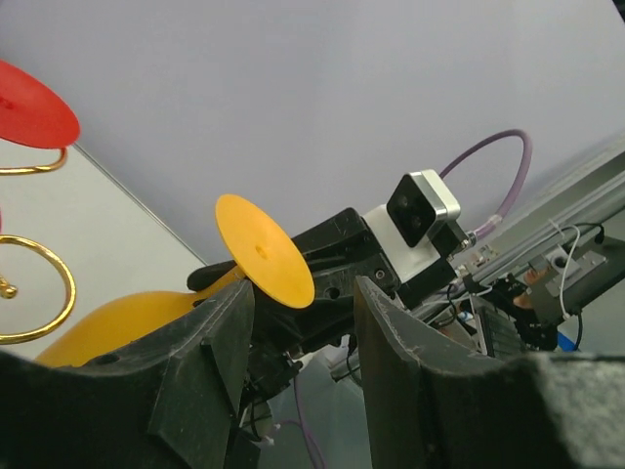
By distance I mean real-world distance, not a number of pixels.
Can you measure the spot at (309, 451) to the spot at (228, 314)? Answer: 0.711 meters
Tell me the distance between the camera and the spot at (277, 446). Answer: 0.663 meters
what depth is the spot at (331, 277) at Answer: 0.241 meters
is the spot at (309, 451) closer than 1.6 meters to the camera
Return a boolean. Answer: true
How much further away from here is the spot at (228, 314) than the spot at (500, 444)? Answer: 0.068 meters
